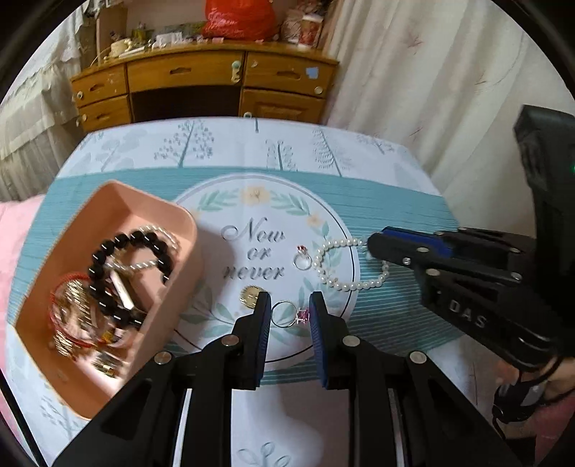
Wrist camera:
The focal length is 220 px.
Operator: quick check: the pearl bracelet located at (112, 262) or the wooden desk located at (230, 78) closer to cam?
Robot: The pearl bracelet is closer to the camera.
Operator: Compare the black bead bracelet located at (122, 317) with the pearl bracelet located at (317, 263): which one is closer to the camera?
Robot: the black bead bracelet
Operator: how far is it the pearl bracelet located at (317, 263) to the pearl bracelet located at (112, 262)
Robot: Approximately 0.181 m.
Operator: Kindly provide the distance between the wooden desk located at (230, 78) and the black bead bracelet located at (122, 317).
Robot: About 0.853 m apart.
